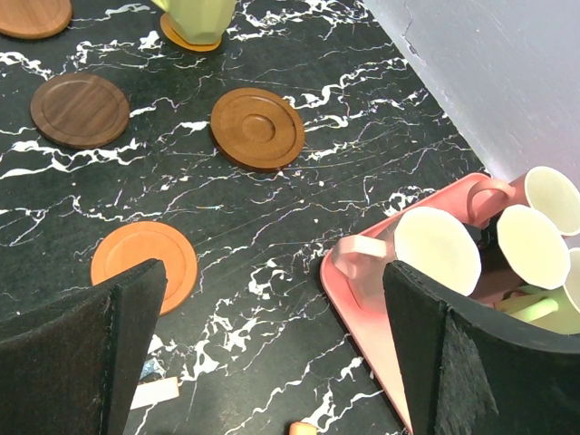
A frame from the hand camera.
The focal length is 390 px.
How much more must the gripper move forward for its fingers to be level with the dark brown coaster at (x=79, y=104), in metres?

about 0.26 m

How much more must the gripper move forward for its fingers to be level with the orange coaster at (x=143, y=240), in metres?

about 0.14 m

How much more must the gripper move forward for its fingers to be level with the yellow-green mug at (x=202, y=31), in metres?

about 0.37 m

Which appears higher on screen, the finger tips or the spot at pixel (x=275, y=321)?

the finger tips

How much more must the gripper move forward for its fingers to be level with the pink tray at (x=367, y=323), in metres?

about 0.09 m

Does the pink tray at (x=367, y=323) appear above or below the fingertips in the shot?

below

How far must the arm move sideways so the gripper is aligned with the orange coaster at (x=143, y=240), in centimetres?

13 cm to the left

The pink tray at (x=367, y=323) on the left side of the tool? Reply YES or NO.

NO

